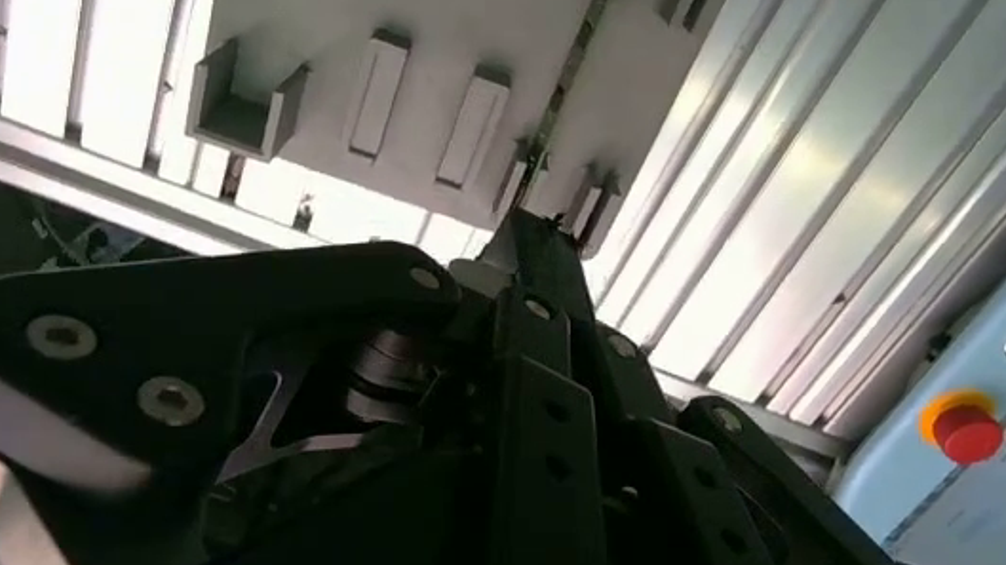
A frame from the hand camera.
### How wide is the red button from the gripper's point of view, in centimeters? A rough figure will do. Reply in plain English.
About 3 centimeters across.

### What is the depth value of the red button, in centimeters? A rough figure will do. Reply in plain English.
That's 37 centimeters.

